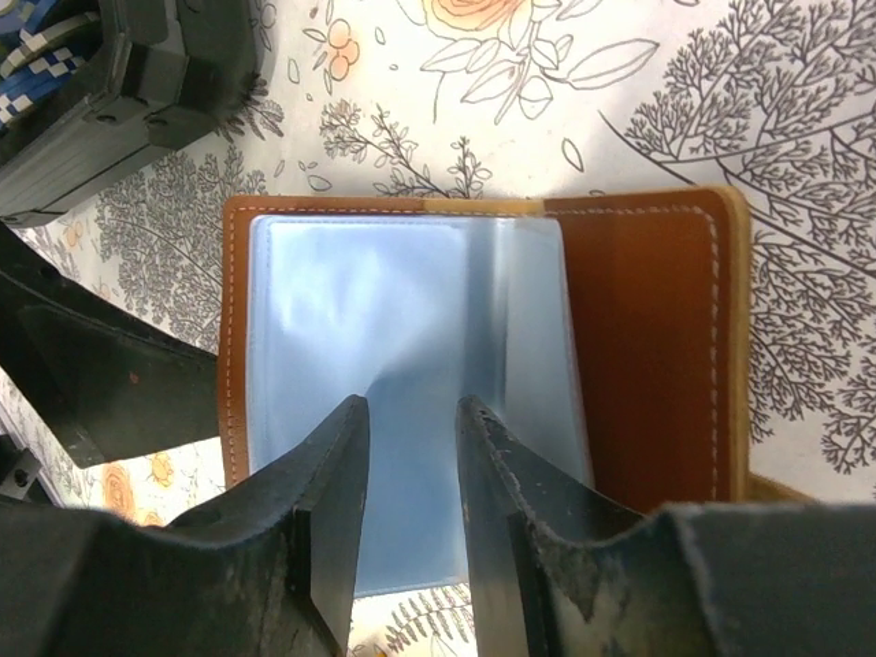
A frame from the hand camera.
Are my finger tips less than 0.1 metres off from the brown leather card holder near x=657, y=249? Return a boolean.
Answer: true
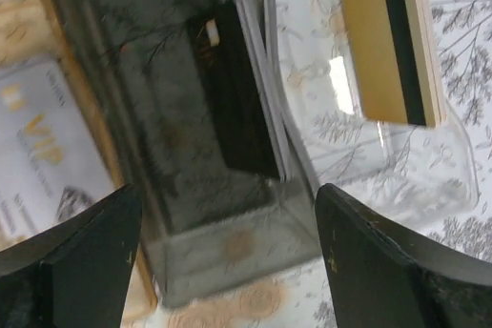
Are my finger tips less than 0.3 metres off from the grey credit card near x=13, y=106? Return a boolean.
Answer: true
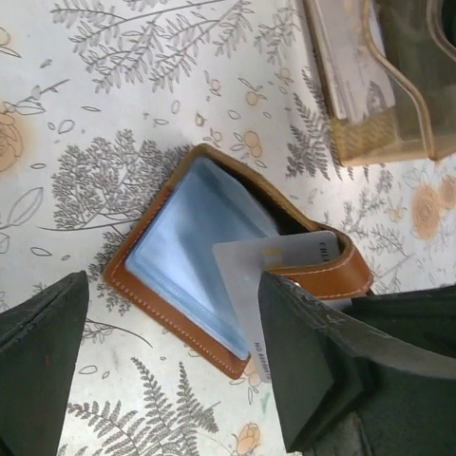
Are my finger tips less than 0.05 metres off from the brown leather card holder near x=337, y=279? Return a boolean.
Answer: false
